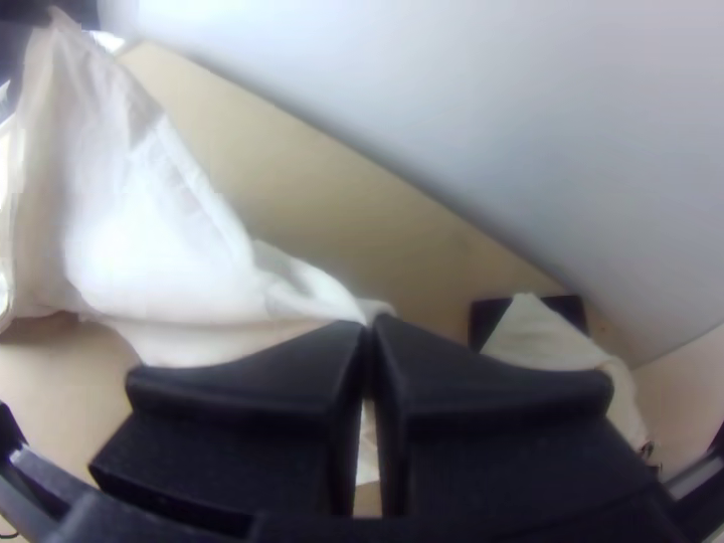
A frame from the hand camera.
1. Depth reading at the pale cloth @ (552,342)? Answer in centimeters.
34.6 centimeters
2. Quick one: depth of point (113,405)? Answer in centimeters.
28.9 centimeters
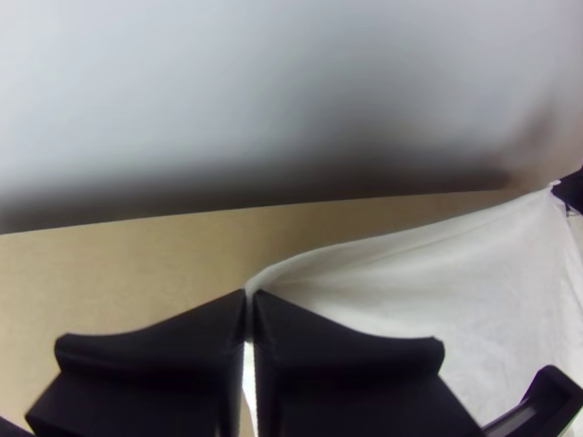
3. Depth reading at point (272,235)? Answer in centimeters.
19.0 centimeters
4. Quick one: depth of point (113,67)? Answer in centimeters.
17.1 centimeters
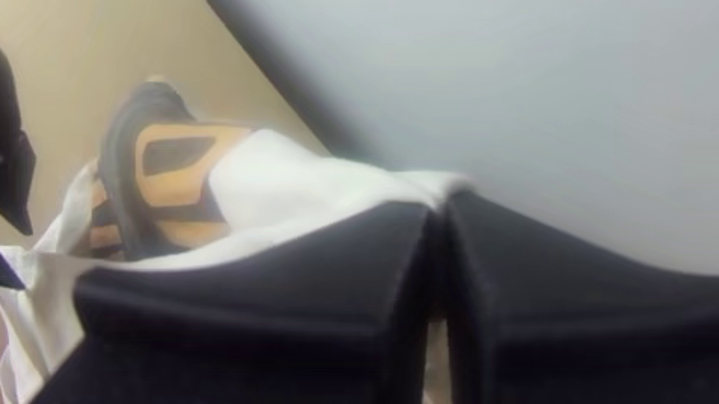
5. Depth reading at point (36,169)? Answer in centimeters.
45.6 centimeters
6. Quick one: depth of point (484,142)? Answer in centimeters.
62.4 centimeters
